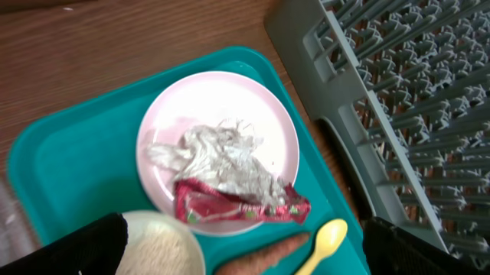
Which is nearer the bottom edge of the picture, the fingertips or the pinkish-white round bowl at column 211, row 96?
The fingertips
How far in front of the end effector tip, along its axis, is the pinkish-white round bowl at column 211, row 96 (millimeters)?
220 millimeters
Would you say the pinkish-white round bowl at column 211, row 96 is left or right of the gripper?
Left
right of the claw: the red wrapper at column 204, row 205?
No
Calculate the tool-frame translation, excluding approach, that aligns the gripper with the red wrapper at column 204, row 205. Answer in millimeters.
Left: 41 millimeters, then down: 100 millimeters
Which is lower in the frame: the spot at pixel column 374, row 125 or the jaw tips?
The jaw tips
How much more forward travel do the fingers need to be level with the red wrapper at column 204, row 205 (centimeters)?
12.5 centimeters
